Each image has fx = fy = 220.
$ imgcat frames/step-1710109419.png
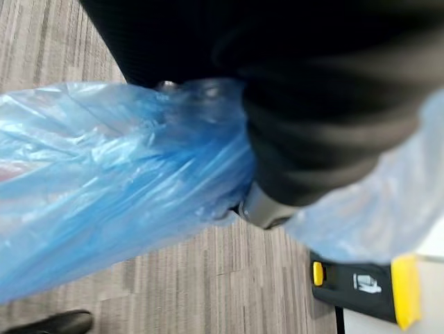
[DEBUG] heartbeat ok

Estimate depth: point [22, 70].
Point [22, 70] lies at roughly 49.3 cm from the camera.
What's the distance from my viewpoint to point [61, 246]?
From where the picture was taken, point [61, 246] is about 9.0 cm away.
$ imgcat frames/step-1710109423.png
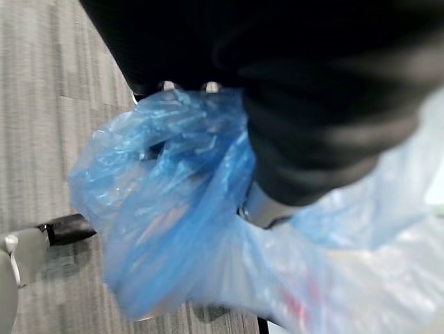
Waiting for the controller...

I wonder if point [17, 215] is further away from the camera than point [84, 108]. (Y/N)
N.
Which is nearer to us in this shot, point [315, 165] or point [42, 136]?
In this photo, of point [315, 165] and point [42, 136], the one closer to the camera is point [315, 165].
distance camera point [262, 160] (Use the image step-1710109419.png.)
The z-distance from the camera to point [262, 160] is 7.2 cm.
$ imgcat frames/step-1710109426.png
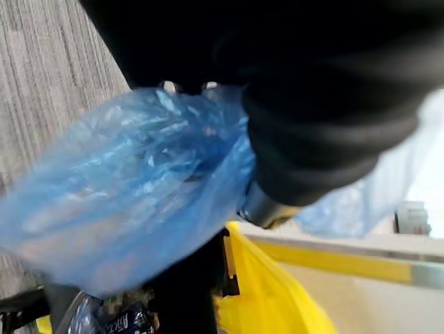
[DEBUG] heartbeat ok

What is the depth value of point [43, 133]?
The distance from the camera to point [43, 133] comes out to 53.7 cm.
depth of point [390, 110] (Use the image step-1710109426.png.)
Point [390, 110] lies at roughly 4.8 cm from the camera.
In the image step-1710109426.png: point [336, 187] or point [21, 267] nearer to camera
For point [336, 187] versus point [21, 267], closer to the camera is point [336, 187].
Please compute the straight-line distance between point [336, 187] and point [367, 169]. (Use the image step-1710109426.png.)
The real-world distance between point [336, 187] and point [367, 169] is approximately 1.0 cm.
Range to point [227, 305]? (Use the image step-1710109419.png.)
The depth of point [227, 305] is 82.1 cm.
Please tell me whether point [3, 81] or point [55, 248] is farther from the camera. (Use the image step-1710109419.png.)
Depth comparison of point [3, 81] and point [55, 248]: the farther is point [3, 81].
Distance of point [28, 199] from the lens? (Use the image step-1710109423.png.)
The depth at point [28, 199] is 50.6 cm.
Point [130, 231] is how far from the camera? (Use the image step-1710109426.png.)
The photo places point [130, 231] at a depth of 13.4 cm.
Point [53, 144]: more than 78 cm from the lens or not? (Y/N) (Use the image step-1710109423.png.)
N.
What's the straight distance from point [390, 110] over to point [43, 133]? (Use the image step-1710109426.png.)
The direct distance between point [390, 110] and point [43, 133] works out to 69.9 cm.
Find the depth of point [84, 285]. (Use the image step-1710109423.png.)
The depth at point [84, 285] is 54.8 cm.
